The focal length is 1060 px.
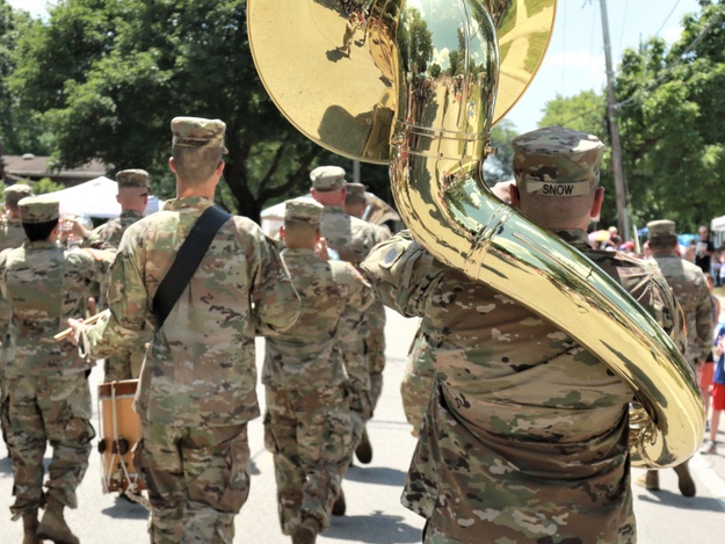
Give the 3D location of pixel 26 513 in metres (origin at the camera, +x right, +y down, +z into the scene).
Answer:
(-1.87, 1.34, 5.97)

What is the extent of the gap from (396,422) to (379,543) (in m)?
4.02

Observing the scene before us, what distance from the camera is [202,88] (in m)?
36.2

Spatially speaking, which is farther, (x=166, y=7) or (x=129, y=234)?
(x=166, y=7)

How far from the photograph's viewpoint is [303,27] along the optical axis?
3502 mm

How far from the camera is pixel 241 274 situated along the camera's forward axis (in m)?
4.57

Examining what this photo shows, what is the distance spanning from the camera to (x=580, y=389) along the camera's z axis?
2.89 meters

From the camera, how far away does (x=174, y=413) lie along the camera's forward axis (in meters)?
4.45

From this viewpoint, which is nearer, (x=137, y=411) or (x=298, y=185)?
(x=137, y=411)

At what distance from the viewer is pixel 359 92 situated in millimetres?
3450

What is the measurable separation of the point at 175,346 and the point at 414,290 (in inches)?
67.4

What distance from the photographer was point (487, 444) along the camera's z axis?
3.01 meters

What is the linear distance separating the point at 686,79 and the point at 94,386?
27.4 meters

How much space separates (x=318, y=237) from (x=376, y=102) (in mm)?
2764

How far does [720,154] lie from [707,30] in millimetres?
4058

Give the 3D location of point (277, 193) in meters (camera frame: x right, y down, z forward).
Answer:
(-3.40, -3.17, 42.56)

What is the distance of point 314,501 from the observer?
5783mm

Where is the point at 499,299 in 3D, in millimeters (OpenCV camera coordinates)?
(379, 77, 2924)

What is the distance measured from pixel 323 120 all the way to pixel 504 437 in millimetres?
1193

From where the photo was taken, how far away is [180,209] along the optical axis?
15.0ft

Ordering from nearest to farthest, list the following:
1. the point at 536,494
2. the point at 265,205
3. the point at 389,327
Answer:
1. the point at 536,494
2. the point at 389,327
3. the point at 265,205

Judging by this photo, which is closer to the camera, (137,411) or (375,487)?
(137,411)

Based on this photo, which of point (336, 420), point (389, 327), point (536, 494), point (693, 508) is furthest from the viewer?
point (389, 327)
